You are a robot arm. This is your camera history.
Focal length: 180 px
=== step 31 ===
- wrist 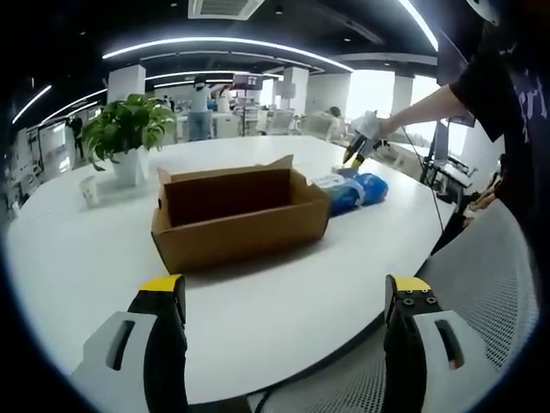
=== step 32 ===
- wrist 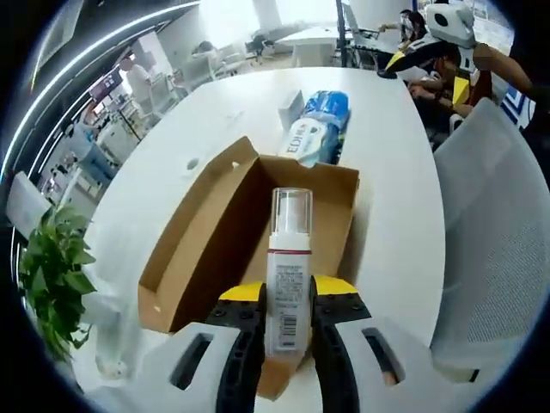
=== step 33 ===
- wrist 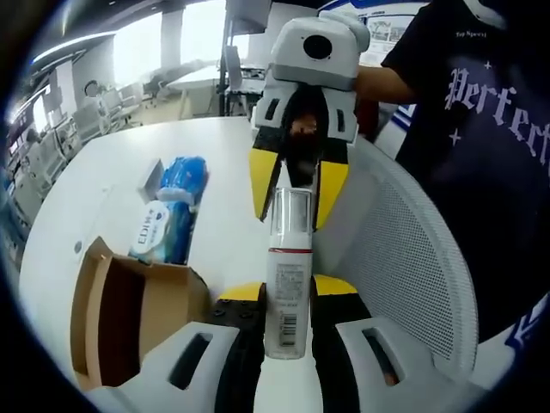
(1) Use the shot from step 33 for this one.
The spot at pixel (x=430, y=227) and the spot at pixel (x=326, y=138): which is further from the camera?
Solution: The spot at pixel (x=430, y=227).
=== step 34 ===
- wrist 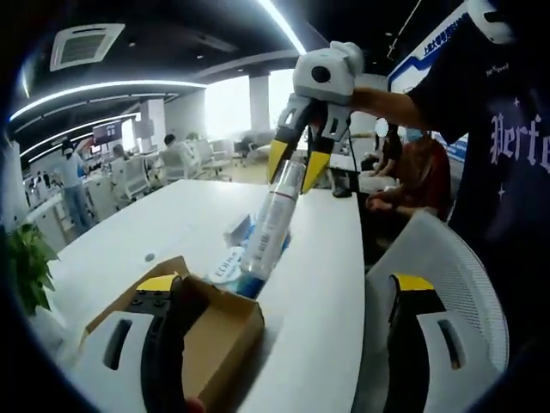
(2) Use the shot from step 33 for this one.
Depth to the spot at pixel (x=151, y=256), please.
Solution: 0.232 metres.
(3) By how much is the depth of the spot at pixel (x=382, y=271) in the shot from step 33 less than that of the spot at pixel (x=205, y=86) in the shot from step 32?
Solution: 0.686 metres.
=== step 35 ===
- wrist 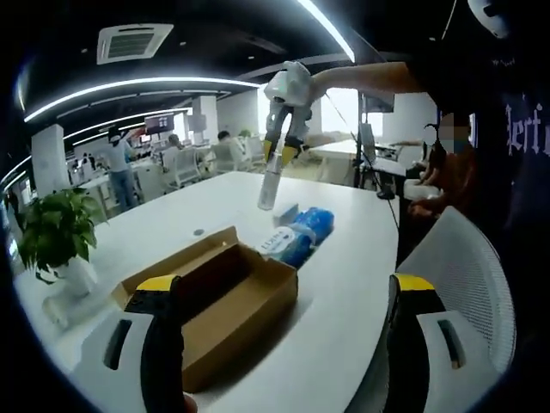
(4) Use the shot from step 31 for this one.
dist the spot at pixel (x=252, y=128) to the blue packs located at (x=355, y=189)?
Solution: 3.312 metres.
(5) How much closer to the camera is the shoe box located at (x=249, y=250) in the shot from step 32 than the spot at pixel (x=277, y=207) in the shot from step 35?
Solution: 0.466 metres.
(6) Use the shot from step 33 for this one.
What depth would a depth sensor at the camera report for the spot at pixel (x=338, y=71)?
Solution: 0.119 metres.
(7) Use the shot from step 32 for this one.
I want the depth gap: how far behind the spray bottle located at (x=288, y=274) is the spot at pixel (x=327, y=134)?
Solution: 0.211 metres.
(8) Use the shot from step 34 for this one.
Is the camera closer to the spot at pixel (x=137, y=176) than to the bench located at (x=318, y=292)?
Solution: No.
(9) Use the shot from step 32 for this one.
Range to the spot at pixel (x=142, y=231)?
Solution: 0.364 metres.
